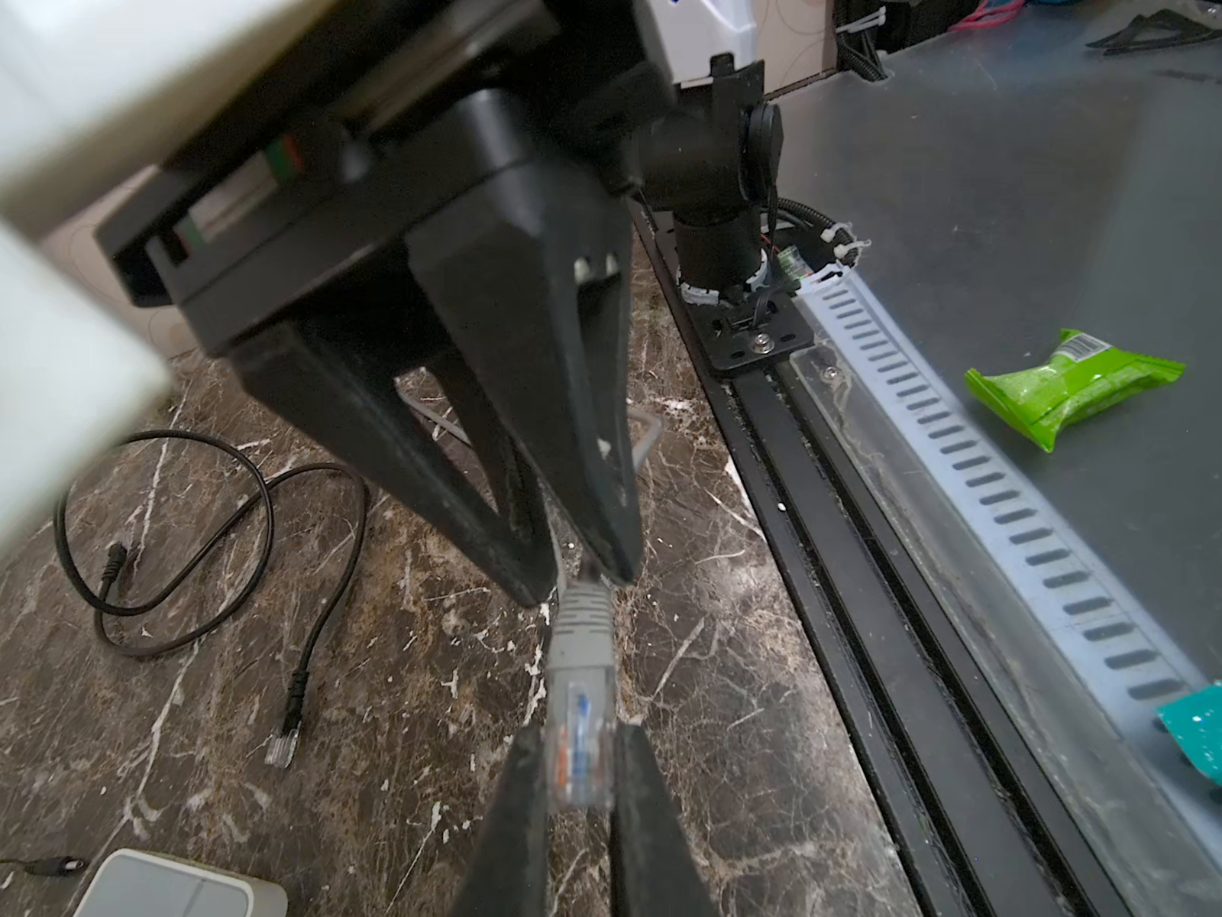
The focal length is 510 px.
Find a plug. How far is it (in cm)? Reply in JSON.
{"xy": [578, 715], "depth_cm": 8.9}
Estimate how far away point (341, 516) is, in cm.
39.3
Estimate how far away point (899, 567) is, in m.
0.251
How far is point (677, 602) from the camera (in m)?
0.275
